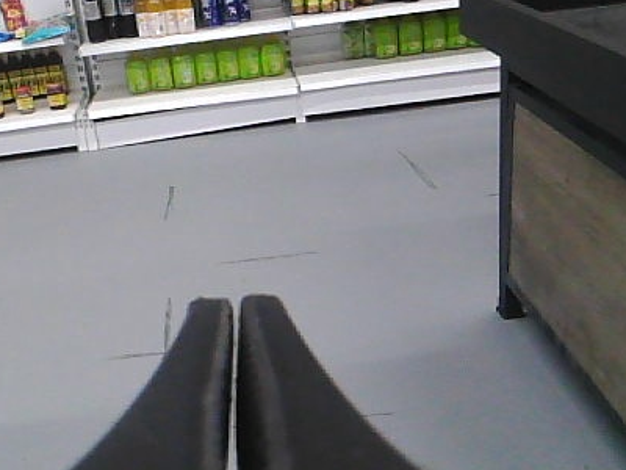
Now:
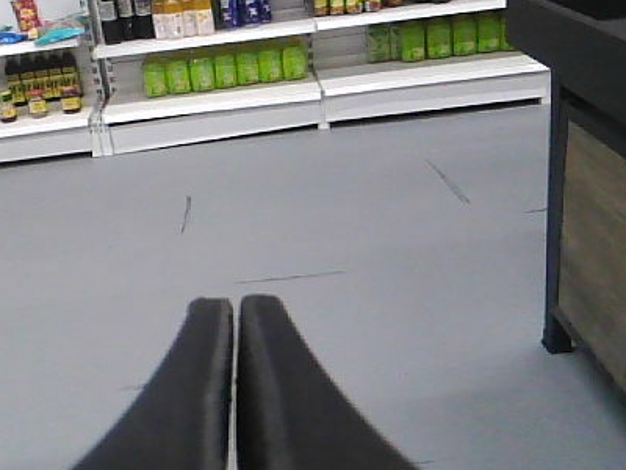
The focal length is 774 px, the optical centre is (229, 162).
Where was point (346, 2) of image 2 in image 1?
[321, 1]
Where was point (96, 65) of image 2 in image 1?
[81, 63]
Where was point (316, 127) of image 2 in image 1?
[294, 121]
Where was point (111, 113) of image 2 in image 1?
[96, 109]
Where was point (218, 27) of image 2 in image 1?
[199, 25]
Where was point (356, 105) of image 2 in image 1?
[331, 100]
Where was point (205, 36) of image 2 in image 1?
[187, 34]
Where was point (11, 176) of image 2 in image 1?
[0, 170]
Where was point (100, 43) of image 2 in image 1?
[85, 41]
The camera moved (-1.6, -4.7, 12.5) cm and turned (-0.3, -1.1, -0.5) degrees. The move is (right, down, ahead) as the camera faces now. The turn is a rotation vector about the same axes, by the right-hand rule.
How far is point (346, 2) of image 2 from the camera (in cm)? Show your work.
Same point in image 1: (321, 1)
Lens distortion: small
Corrected for the turn = (321, 1) rotated by (0.3, 1.1, 0.5) degrees = (338, -3)
Parallax in x = 338 − 346 = -8 px, too small to triangulate
Estimated depth ≈ 306.3 cm
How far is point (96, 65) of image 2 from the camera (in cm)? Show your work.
Same point in image 1: (81, 63)
Lens distortion: small
Corrected for the turn = (81, 63) rotated by (0.3, 1.1, 0.5) degrees = (97, 58)
Parallax in y = 58 − 65 = -7 px, too small to triangulate
Estimated depth ≈ 329.9 cm
